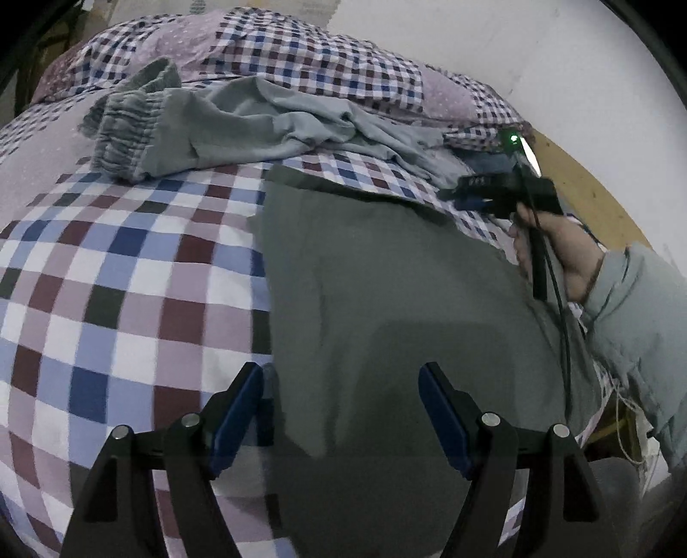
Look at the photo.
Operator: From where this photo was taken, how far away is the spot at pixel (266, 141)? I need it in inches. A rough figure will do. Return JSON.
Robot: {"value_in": 11}
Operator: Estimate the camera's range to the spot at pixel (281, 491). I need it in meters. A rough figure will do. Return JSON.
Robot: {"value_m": 0.09}
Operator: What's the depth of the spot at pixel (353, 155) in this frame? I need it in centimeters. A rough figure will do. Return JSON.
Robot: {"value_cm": 37}
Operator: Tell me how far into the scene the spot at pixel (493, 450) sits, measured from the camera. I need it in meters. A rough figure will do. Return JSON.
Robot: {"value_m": 0.06}
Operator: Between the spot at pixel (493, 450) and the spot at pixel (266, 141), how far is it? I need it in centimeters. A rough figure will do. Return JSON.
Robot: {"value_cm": 36}
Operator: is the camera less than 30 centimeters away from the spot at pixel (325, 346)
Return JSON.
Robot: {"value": true}
